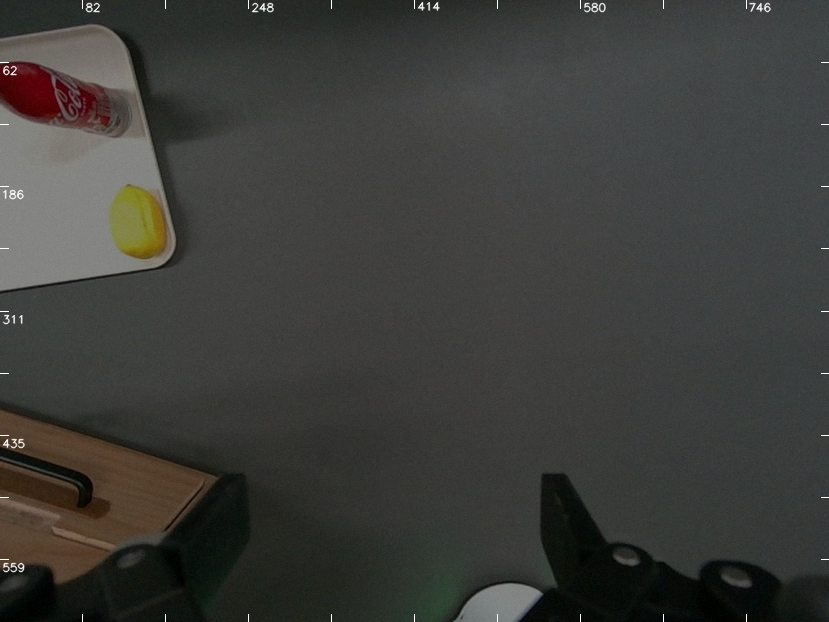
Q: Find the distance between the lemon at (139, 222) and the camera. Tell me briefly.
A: Approximately 557mm.
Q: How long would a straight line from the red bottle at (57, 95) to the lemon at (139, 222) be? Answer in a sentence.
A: I get 142mm.
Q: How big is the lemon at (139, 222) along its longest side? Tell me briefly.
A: around 80mm
